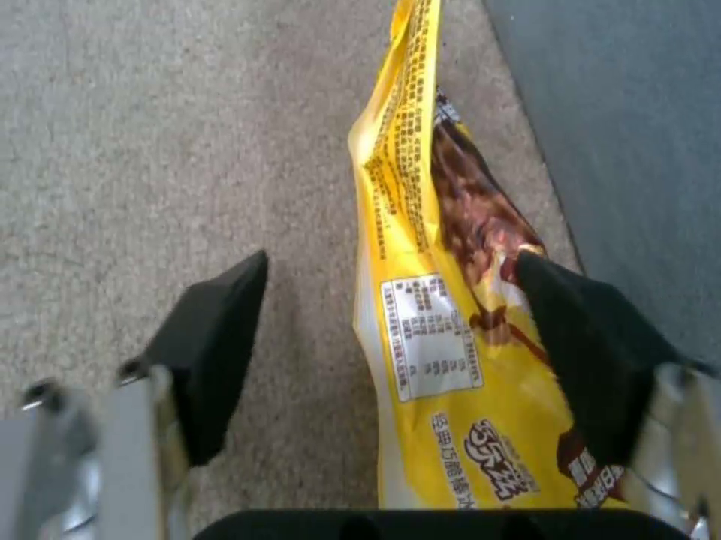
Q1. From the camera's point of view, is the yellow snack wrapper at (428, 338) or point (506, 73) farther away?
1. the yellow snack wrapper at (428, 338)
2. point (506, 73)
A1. 2.

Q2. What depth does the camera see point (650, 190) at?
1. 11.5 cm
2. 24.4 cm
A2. 1.

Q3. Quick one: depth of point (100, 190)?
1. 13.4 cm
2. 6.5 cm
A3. 1.

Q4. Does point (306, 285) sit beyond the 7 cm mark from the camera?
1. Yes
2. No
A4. 1.

